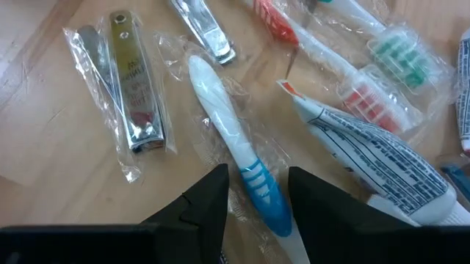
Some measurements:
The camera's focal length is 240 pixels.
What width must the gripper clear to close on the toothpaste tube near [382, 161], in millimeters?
Maybe 21 mm.
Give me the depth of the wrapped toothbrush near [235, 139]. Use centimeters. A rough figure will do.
Close to 11 cm.
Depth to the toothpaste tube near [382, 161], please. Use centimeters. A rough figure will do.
The toothpaste tube near [382, 161] sits about 10 cm away.
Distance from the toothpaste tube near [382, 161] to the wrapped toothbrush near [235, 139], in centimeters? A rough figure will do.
That's roughly 6 cm.
